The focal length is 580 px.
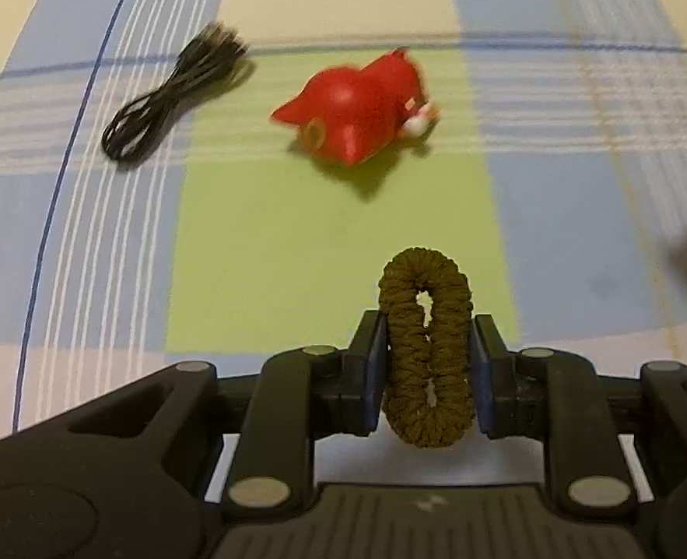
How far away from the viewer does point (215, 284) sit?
25.6cm

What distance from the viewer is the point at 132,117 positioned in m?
0.278

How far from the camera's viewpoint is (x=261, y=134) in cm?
28.9

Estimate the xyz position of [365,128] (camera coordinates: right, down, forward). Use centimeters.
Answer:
(0.9, -6.5, 24.5)

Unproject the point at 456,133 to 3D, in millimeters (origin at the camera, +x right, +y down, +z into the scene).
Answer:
(57, -74, 284)

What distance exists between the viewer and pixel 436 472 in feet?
0.710

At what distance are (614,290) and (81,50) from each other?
336mm

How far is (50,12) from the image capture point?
1.114 feet

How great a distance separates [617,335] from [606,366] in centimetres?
1.6

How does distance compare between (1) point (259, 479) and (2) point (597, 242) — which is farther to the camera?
(2) point (597, 242)

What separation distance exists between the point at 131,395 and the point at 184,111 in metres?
0.236

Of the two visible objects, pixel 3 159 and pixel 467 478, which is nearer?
pixel 467 478

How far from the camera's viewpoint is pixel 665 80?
0.959 ft

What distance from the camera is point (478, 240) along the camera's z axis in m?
0.258

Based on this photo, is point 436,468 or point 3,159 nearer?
point 436,468

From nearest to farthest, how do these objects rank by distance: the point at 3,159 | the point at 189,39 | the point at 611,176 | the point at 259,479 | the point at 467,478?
the point at 259,479, the point at 467,478, the point at 611,176, the point at 3,159, the point at 189,39

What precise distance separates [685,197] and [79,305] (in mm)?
303

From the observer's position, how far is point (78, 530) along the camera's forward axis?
5.7 centimetres

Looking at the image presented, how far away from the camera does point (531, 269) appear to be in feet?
0.822

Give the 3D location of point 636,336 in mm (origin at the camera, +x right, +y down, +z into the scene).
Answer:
(127, 29, 233)

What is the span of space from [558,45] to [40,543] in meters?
0.342

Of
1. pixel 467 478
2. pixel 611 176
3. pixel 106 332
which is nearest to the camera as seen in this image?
pixel 467 478

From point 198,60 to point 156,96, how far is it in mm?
30
